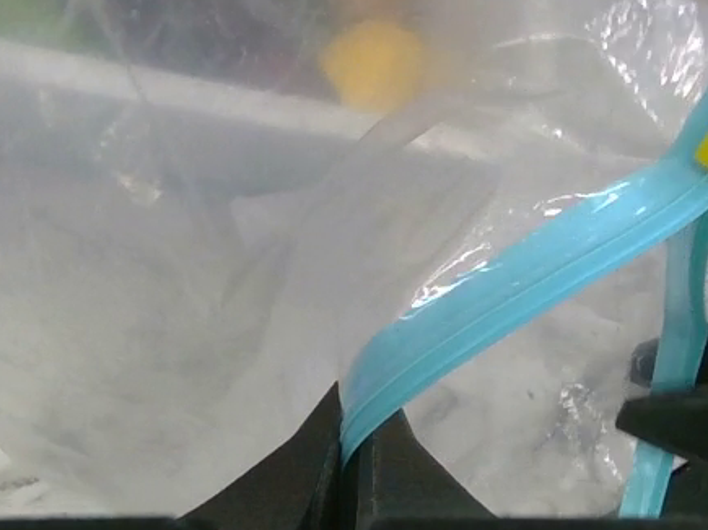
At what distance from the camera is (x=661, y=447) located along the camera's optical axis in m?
0.215

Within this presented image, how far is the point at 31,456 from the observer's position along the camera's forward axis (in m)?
0.355

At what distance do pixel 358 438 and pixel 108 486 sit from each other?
29.7 centimetres

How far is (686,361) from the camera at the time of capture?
0.666 feet

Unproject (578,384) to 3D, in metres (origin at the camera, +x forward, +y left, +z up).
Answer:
(0.460, -0.150, -0.080)

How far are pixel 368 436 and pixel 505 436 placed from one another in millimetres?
351

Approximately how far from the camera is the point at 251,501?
83mm

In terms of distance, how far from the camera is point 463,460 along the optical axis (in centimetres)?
42.3

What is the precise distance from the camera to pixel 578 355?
463 millimetres

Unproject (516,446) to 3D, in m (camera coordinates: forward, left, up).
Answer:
(0.436, -0.103, -0.115)

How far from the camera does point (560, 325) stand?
1.526 feet

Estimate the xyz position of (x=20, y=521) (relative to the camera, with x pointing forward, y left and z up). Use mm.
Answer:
(34, 16, -12)

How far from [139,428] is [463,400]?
0.627 ft

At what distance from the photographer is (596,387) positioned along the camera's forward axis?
46.3 centimetres

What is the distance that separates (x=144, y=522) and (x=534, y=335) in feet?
1.469

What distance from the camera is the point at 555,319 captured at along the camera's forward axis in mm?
466
